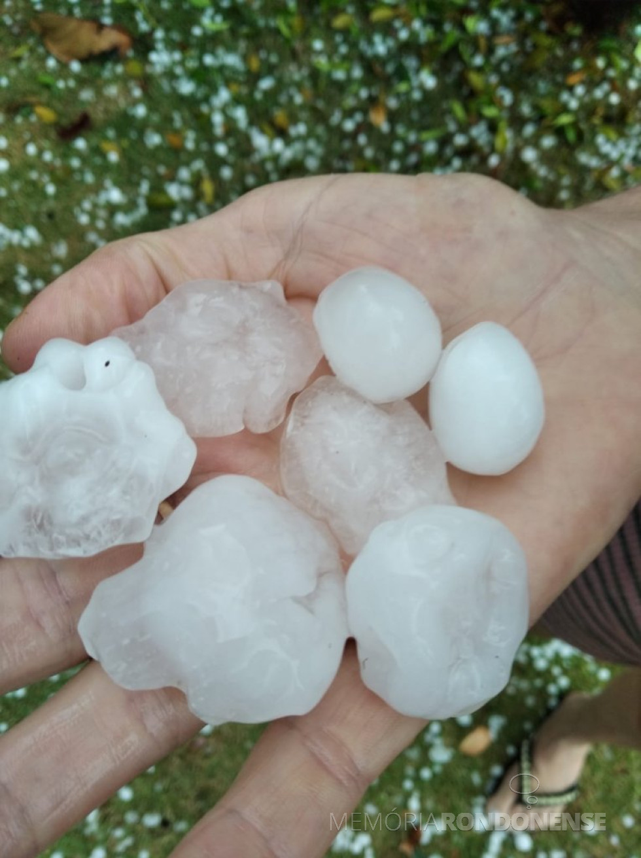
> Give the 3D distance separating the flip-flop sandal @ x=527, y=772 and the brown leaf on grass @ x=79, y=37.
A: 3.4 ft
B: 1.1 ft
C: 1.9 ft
A
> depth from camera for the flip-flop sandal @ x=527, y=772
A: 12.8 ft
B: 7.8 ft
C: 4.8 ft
C
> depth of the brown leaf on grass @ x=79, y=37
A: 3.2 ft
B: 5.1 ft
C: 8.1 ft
B
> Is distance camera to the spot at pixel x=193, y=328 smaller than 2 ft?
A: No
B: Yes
A
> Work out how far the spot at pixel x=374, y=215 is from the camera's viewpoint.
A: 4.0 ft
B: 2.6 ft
A
